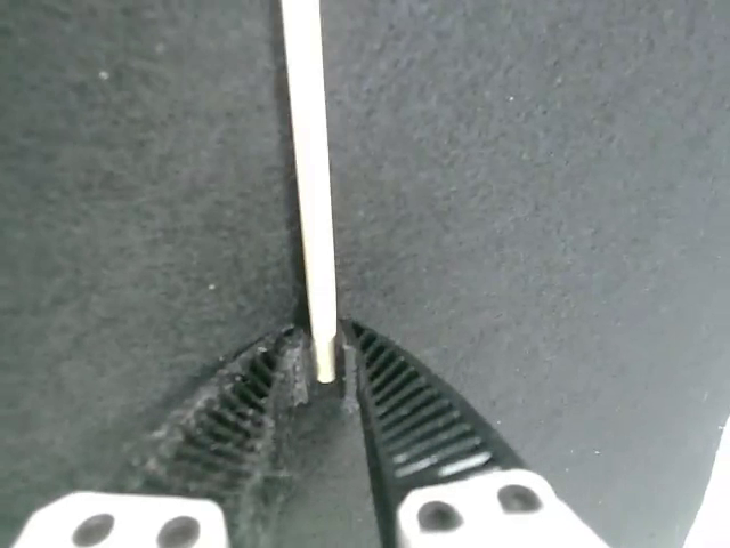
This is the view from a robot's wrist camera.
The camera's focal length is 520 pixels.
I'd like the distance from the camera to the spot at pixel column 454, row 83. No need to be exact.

Estimated at 119 millimeters.

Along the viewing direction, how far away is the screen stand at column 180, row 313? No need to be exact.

I can't find the screen stand in this picture.

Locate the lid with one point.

I'd need a view that shows the lid, and this one doesn't.

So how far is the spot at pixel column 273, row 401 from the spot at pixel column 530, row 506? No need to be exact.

49 millimeters or so.

